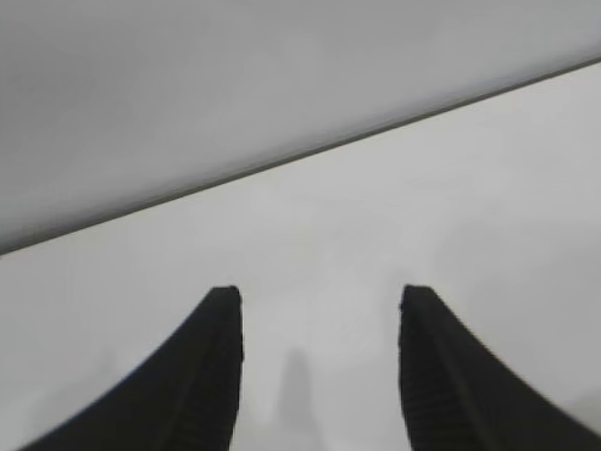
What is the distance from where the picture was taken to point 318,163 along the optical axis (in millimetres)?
301

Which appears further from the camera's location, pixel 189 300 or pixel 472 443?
pixel 189 300

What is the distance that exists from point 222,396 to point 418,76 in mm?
238

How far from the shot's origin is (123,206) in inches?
12.08

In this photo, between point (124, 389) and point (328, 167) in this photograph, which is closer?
point (124, 389)

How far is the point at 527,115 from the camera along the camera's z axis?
0.318 meters

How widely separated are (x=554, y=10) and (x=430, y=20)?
2.84 inches

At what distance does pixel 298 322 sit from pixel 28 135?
0.130 m

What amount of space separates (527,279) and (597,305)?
32 mm

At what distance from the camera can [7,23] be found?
19.4 centimetres

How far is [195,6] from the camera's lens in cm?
21.4

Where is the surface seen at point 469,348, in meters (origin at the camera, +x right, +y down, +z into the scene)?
(0.025, 0.018, 0.095)

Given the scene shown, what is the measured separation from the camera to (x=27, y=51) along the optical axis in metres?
0.207

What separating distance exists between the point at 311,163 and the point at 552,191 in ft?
0.384

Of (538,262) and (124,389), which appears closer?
(124,389)

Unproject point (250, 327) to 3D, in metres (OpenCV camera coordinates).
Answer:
(-0.021, 0.042, 0.268)

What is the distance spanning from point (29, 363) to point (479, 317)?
7.32 inches

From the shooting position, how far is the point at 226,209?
290 mm

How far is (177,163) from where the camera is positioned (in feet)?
0.981

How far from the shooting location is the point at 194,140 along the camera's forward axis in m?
0.289

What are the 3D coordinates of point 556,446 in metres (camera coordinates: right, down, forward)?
(0.028, 0.024, 0.070)
